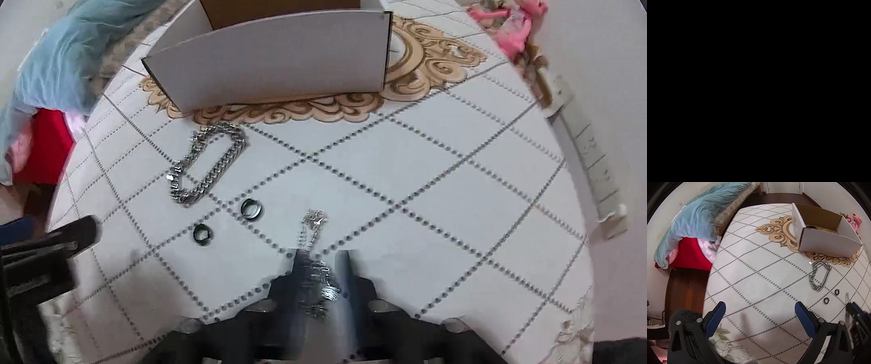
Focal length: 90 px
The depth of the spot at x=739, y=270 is 18.5 centimeters.
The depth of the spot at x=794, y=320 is 12.9 centimeters.
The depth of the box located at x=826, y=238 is 11.2 centimeters.
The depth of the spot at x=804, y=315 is 7.9 centimeters.
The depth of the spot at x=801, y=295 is 14.2 centimeters.
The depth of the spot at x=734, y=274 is 18.4 centimeters.
